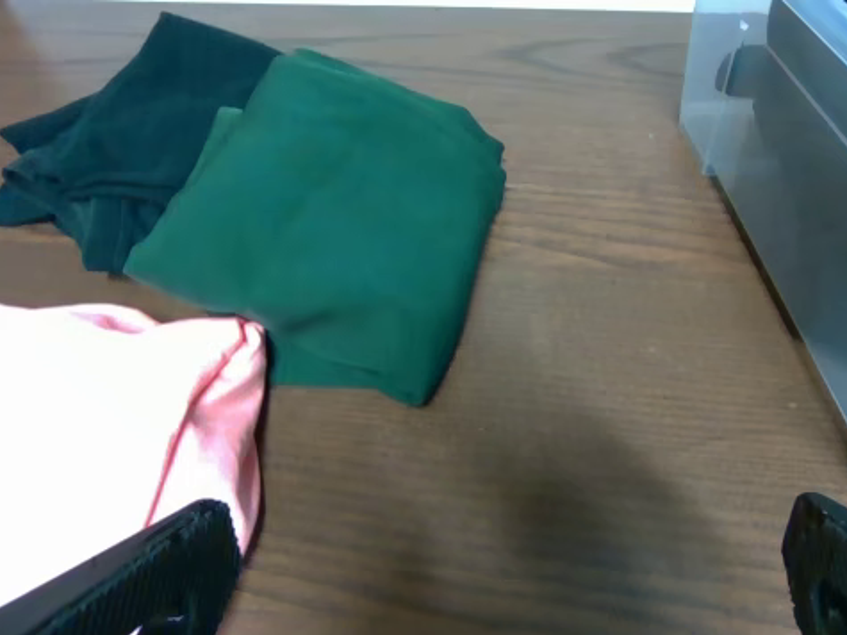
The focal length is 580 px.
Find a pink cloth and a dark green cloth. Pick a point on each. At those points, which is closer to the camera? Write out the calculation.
Pink cloth: pixel (90, 402), depth ≈ 20.1 cm
Dark green cloth: pixel (320, 234), depth ≈ 23.8 cm
Comparison: 20.1 < 23.8
Answer: pink cloth
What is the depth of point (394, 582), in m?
0.207
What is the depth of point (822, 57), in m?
0.198
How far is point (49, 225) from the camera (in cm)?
33.9
